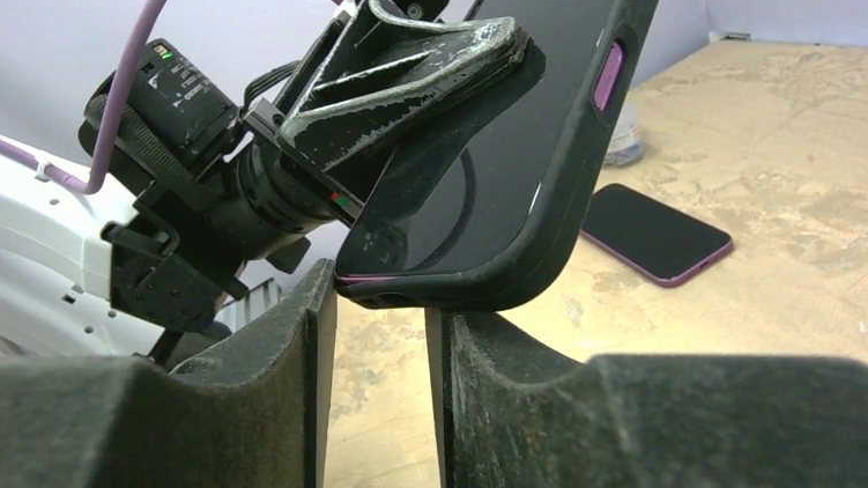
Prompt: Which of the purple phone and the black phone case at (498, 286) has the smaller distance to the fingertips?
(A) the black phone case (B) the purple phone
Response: (A) the black phone case

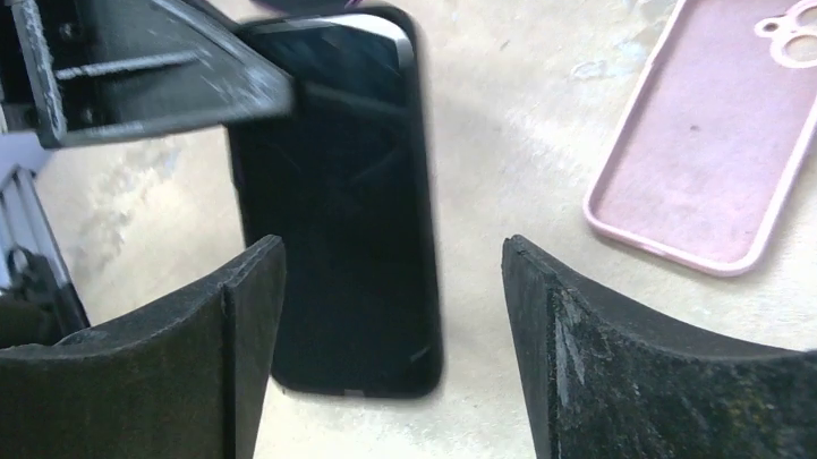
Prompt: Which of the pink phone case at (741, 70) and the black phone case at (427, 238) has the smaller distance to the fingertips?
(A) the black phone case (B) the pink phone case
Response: (A) the black phone case

